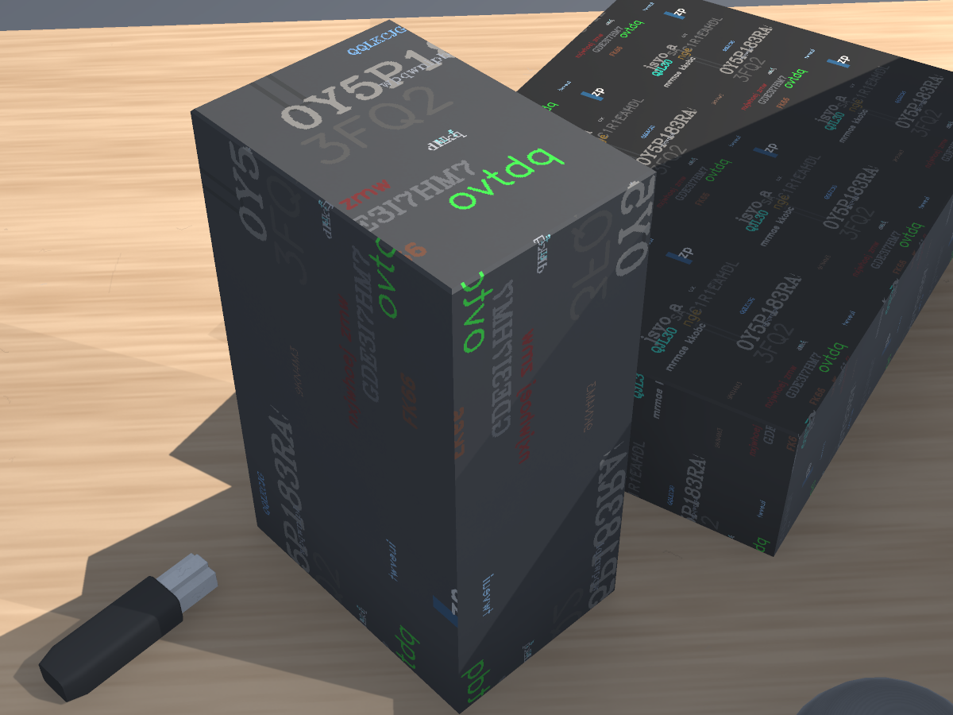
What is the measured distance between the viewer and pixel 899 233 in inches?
19.38

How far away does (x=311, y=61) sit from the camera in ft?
1.237

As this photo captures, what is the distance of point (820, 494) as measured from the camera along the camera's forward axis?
480mm

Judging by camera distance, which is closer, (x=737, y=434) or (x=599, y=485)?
(x=599, y=485)

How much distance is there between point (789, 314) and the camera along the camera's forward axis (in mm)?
462

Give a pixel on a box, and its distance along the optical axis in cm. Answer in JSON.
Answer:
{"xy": [430, 344], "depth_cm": 32.7}

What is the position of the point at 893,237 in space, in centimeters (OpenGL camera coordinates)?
(14.2, 4.1, -49.1)

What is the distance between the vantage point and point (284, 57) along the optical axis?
26.89 inches

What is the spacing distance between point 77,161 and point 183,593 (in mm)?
254

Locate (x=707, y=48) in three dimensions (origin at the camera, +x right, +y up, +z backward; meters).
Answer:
(0.093, 0.125, -0.581)

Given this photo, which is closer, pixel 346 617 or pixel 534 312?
pixel 534 312

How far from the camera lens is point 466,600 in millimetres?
385

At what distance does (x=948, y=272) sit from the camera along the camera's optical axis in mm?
565

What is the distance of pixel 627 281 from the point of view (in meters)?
0.359

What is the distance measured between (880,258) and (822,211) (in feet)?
0.098

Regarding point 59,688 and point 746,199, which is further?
point 746,199

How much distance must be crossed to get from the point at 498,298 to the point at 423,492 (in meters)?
0.067

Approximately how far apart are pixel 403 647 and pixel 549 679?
1.74 inches
